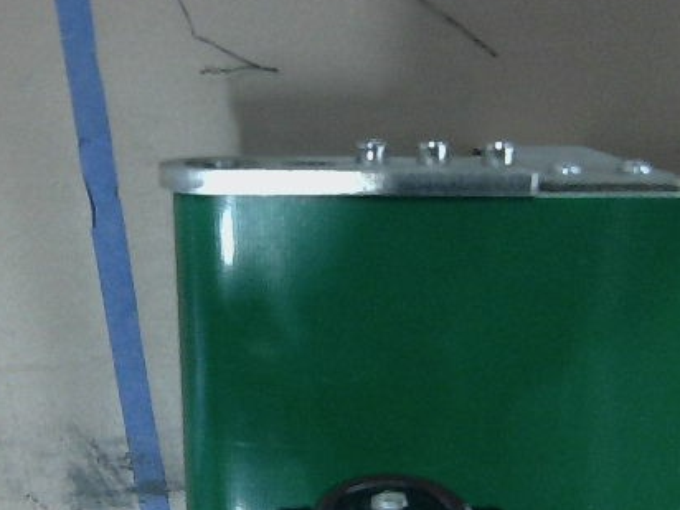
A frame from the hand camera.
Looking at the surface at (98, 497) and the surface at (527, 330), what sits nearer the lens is the surface at (527, 330).
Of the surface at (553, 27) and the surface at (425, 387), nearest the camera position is the surface at (425, 387).
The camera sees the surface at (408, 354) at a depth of 18.2 cm.
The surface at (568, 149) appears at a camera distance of 23.8 cm.
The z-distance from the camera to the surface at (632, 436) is 19.1 cm.
